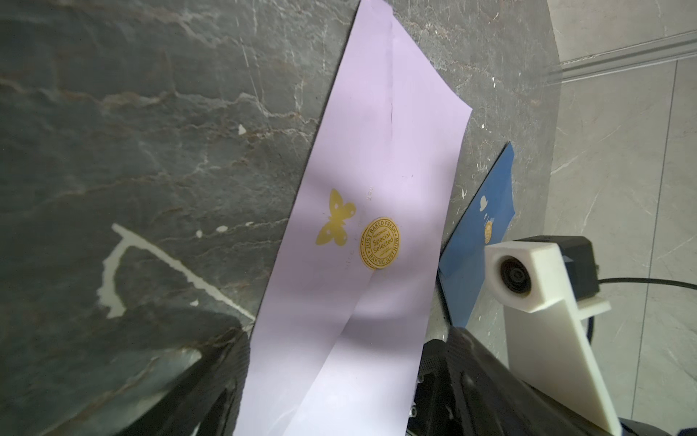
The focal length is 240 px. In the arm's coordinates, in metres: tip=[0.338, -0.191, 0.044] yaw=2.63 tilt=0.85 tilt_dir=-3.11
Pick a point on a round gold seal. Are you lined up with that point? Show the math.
Round gold seal: pixel (381, 233)
Where the gripper would land, going straight down: (304, 318)
Offset right in the picture ~ 0.056 m
Offset up in the picture ~ 0.031 m
Picture right, in the arm's axes = (cos(yaw), sin(yaw)) = (cos(2.63), sin(2.63)) = (-0.872, 0.490)
Picture up, in the arm's axes = (-sin(yaw), cos(yaw)) = (-0.490, -0.872)
Move = offset right * picture right + offset up * picture up = 0.056 * (-0.872, 0.490) + 0.031 * (-0.490, -0.872) = (-0.064, 0.000) m
Target = tip + move = (0.338, -0.191) + (-0.064, 0.000) = (0.274, -0.191) m
Distance to move = sqrt((-0.064)**2 + 0.000**2) = 0.064 m
Lined up (within 0.02 m)? 0.064 >= 0.02, so no
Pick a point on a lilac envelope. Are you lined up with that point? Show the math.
Lilac envelope: pixel (335, 356)
Where the gripper would land, going straight down: (304, 318)
Offset right in the picture ~ 0.020 m
Offset up in the picture ~ -0.028 m
Picture right, in the arm's axes = (cos(yaw), sin(yaw)) = (cos(2.63), sin(2.63)) = (-0.872, 0.490)
Picture up, in the arm's axes = (-sin(yaw), cos(yaw)) = (-0.490, -0.872)
Move = offset right * picture right + offset up * picture up = 0.020 * (-0.872, 0.490) + (-0.028) * (-0.490, -0.872) = (-0.004, 0.034) m
Target = tip + move = (0.338, -0.191) + (-0.004, 0.034) = (0.334, -0.157) m
Distance to move = sqrt((-0.004)**2 + 0.034**2) = 0.034 m
Lined up (within 0.02 m)? 0.034 >= 0.02, so no
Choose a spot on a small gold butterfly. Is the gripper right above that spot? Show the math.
Small gold butterfly: pixel (342, 211)
Where the gripper would land, going straight down: (304, 318)
Offset right in the picture ~ 0.022 m
Offset up in the picture ~ 0.047 m
Picture right, in the arm's axes = (cos(yaw), sin(yaw)) = (cos(2.63), sin(2.63)) = (-0.872, 0.490)
Picture up, in the arm's axes = (-sin(yaw), cos(yaw)) = (-0.490, -0.872)
Move = offset right * picture right + offset up * picture up = 0.022 * (-0.872, 0.490) + 0.047 * (-0.490, -0.872) = (-0.042, -0.030) m
Target = tip + move = (0.338, -0.191) + (-0.042, -0.030) = (0.296, -0.221) m
Distance to move = sqrt((-0.042)**2 + (-0.030)**2) = 0.052 m
Lined up (within 0.02 m)? 0.052 >= 0.02, so no
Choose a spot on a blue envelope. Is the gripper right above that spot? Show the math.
Blue envelope: pixel (487, 217)
Where the gripper would land, going straight down: (304, 318)
Offset right in the picture ~ 0.247 m
Offset up in the picture ~ 0.028 m
Picture right, in the arm's axes = (cos(yaw), sin(yaw)) = (cos(2.63), sin(2.63)) = (-0.872, 0.490)
Picture up, in the arm's axes = (-sin(yaw), cos(yaw)) = (-0.490, -0.872)
Move = offset right * picture right + offset up * picture up = 0.247 * (-0.872, 0.490) + 0.028 * (-0.490, -0.872) = (-0.229, 0.097) m
Target = tip + move = (0.338, -0.191) + (-0.229, 0.097) = (0.109, -0.094) m
Distance to move = sqrt((-0.229)**2 + 0.097**2) = 0.249 m
Lined up (within 0.02 m)? 0.249 >= 0.02, so no
